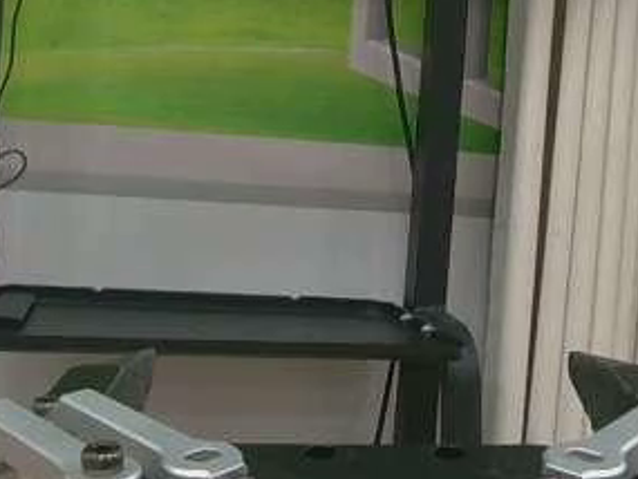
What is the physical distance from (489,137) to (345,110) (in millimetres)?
196

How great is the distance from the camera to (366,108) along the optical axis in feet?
3.667

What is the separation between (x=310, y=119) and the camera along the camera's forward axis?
110.6cm

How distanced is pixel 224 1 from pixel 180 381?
1.565 feet

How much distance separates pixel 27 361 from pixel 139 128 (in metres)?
0.309

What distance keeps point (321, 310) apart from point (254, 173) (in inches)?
8.16

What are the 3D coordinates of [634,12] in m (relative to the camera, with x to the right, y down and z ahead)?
(0.374, -0.270, 1.019)

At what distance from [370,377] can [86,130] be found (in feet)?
1.569

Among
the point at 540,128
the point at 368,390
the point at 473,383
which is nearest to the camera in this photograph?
the point at 473,383

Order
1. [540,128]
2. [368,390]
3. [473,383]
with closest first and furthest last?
[473,383], [540,128], [368,390]

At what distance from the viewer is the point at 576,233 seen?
103.0cm

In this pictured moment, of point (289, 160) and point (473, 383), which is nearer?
point (473, 383)

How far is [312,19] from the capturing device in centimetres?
109.1

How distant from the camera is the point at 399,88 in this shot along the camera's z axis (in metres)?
1.104

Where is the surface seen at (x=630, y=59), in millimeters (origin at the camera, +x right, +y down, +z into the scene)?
(369, -214, 1023)

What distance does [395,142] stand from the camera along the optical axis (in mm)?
1131

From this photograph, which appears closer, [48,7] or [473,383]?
[473,383]

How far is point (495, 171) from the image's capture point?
1155 millimetres

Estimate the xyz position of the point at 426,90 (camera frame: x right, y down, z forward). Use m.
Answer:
(0.126, -0.176, 1.023)

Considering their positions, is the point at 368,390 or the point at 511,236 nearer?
the point at 511,236

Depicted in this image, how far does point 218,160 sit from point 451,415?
0.418 metres

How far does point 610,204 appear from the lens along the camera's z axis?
1034mm

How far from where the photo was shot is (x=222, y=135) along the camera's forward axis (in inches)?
42.77
